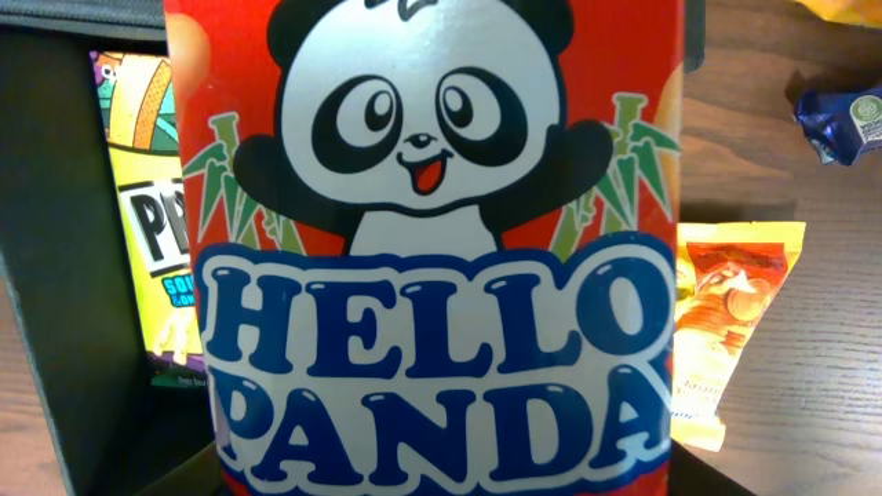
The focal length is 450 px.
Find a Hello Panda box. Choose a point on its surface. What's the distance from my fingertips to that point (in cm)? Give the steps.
Where the fingertips would meet: pixel (435, 410), depth ≈ 9.5 cm
Hello Panda box: pixel (430, 150), depth ≈ 5.5 cm
Ahead = object depth - fingertip depth = 5.5 - 9.5 = -4.0 cm
Right of the fingertips ≈ -0.1 cm
Down from the fingertips ≈ -4.7 cm
Distance = √(ahead² + right² + down²) = √((-4.0)² + (-0.1)² + (-4.7)²) = 6.2 cm
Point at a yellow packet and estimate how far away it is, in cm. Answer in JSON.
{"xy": [736, 256], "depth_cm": 20.3}
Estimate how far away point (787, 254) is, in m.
0.205
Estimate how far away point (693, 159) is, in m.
0.205
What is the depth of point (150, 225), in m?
0.178
